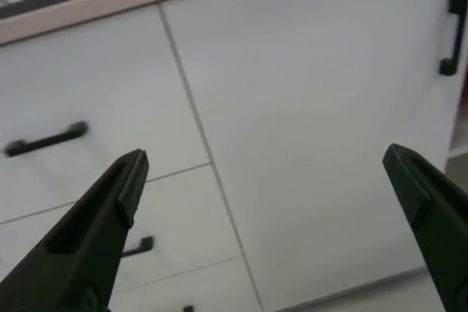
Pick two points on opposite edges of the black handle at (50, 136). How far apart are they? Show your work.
Physical size ≈ 10.8 cm
Edge pixels: (3, 151), (88, 126)
Apparent size = sqrt((88 - 3)^2 + (151 - 126)^2) = 89 px
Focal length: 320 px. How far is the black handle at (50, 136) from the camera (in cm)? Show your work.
Distance = focal length * physical size / apparent size = 320 * 10.8 / 89 = 38.8 cm
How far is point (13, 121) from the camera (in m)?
0.396
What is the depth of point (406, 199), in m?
0.115
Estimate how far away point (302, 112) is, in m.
0.449
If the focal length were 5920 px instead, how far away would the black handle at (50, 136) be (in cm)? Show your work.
Distance = focal length * physical size / apparent size = 5920 * 10.8 / 89 = 718.4 cm
